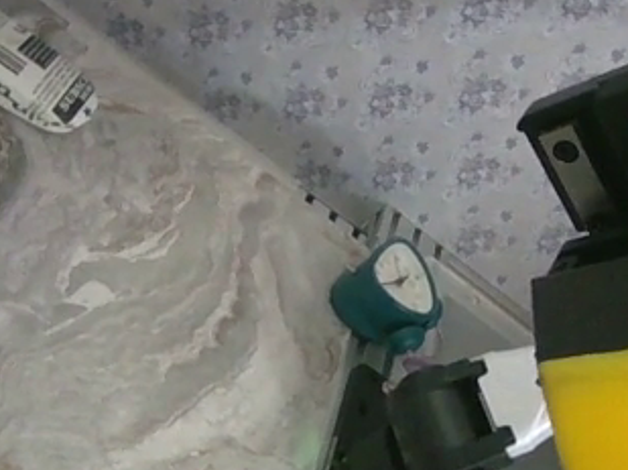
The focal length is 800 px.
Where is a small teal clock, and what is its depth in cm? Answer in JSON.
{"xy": [387, 302], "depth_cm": 67.6}
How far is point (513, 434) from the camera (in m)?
0.503
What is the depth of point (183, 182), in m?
0.668
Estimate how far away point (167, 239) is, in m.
0.623
